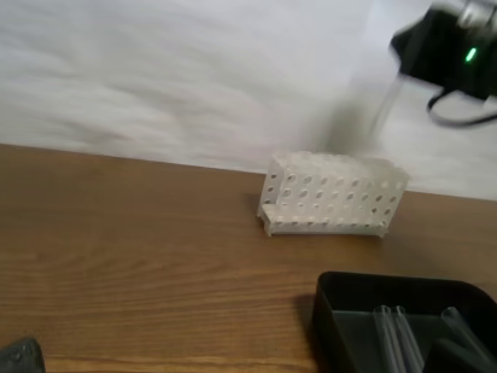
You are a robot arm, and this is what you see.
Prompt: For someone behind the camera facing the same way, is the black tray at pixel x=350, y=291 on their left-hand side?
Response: no

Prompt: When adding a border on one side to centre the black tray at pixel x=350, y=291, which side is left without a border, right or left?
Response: left

